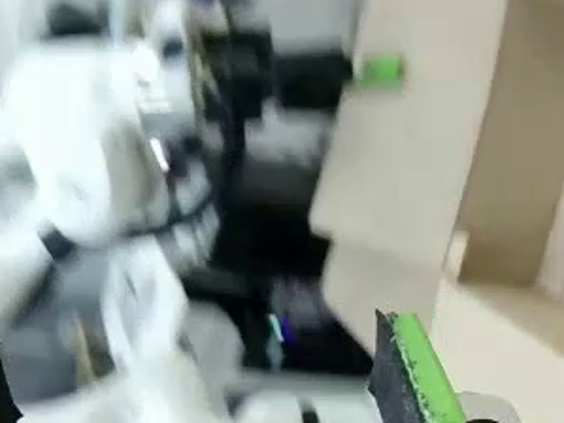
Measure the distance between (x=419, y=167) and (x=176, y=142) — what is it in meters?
0.22

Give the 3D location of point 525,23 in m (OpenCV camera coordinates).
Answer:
(0.199, -0.146, 0.516)

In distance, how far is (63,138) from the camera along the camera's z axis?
0.59 metres

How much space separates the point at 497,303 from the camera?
50.4 centimetres

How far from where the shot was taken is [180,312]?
1.80 m

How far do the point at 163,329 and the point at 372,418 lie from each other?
1.14 meters

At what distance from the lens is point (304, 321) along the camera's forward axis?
227.6 centimetres

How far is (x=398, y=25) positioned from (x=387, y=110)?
0.247ft

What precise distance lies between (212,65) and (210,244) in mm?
1305

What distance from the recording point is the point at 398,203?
577 mm

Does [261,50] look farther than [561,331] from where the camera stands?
Yes

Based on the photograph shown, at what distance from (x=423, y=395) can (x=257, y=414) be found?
0.72 metres

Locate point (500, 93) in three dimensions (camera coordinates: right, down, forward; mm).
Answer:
(176, -91, 523)

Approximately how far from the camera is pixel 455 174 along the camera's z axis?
539 millimetres

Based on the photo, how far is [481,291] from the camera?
530 mm

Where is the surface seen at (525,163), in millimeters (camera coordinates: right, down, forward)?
(203, -38, 547)

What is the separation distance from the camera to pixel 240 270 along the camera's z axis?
193.6 cm

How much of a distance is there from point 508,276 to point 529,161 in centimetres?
9.9

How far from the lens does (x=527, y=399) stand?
0.43 meters
